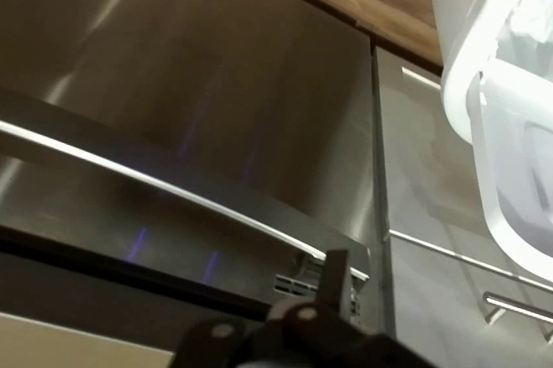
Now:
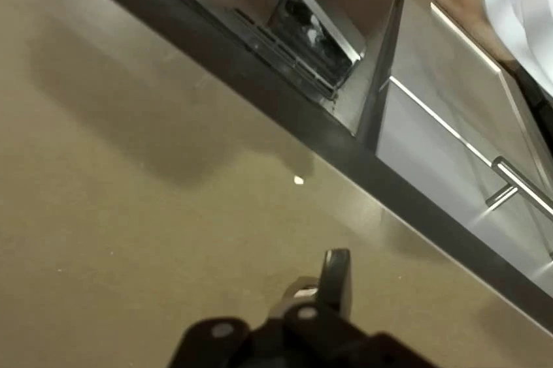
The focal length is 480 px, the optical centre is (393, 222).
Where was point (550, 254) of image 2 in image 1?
[545, 338]
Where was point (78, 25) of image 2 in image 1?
out of view
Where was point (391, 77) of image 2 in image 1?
[390, 229]
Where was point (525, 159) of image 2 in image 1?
hidden
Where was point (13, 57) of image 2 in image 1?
out of view
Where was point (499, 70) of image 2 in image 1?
hidden
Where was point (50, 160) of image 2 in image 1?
out of view
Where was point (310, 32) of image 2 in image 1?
hidden
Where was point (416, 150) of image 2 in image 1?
[423, 306]
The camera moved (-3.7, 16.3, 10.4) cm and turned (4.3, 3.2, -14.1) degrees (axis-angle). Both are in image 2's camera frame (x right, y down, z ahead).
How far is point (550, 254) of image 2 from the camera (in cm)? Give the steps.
In image 1: (545, 338)
Lens distortion: small
Corrected for the turn = (545, 338) rotated by (-4.3, -3.2, 14.1) degrees = (482, 406)
Parallax in y = 406 − 254 = 152 px
Pixels from centre = 406 − 222 = 184 px
Depth = (focal length × move down − pixels from centre × move ahead) / parallax = (480 × 16.3 − 184 × 10.4) / 152 = (7824 − 1913.6) / 152 = 5910.4 / 152 = 38.9 cm
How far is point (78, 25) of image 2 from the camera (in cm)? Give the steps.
In image 1: out of view, so can't triangulate
Depth by eye ≈ 18.6 cm
